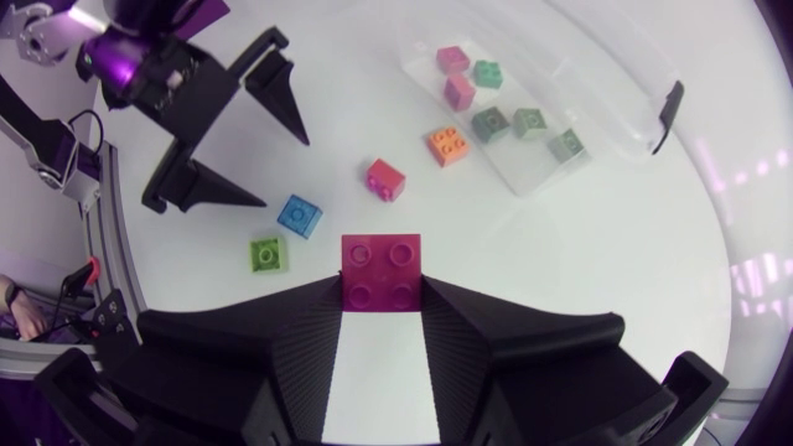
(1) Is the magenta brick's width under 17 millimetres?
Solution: no
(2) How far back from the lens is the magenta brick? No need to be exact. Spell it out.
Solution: one hundred two millimetres
